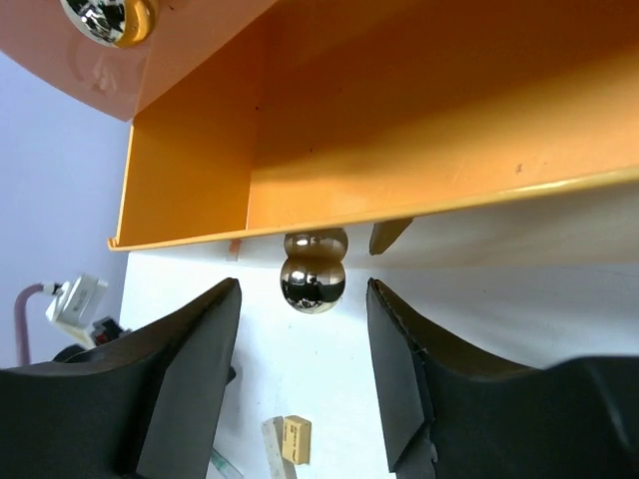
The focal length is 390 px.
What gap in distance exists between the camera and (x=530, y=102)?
0.475ft

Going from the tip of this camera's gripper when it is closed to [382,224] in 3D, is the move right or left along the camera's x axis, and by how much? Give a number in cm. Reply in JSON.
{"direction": "right", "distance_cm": 2.3}

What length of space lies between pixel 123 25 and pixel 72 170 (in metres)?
0.76

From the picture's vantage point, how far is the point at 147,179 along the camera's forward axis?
0.686ft

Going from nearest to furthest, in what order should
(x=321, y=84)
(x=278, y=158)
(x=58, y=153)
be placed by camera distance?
(x=321, y=84), (x=278, y=158), (x=58, y=153)

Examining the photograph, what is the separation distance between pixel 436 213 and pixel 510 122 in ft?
0.29

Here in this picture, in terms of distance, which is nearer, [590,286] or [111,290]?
[590,286]

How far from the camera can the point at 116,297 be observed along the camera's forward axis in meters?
0.79

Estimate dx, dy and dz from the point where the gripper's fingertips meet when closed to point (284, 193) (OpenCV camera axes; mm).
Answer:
(-15, -48, 83)

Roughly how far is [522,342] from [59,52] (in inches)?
9.68

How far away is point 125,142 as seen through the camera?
2.565 ft

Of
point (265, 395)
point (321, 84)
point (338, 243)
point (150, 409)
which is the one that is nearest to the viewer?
point (150, 409)

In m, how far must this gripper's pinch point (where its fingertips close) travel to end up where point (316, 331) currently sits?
0.19

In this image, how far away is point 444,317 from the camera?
0.803 feet

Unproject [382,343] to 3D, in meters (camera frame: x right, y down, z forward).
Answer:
(0.019, 0.030, 0.119)

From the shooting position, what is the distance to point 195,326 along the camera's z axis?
98 mm

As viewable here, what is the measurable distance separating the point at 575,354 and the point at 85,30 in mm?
233

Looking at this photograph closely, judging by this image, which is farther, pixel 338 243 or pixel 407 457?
pixel 338 243

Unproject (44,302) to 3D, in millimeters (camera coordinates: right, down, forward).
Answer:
(-507, 106, 711)

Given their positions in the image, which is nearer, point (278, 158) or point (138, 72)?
point (138, 72)

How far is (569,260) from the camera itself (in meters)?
0.20

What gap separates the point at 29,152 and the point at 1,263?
0.20m

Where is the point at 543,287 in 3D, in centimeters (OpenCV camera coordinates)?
(11.8, 2.2, 20.4)

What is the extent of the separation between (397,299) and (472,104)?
9.2cm

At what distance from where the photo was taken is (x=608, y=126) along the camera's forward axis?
5.07 inches

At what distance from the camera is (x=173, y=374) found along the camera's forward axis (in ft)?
0.27

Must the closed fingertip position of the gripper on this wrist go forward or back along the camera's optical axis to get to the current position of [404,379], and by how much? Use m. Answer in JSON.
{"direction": "back", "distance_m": 0.059}
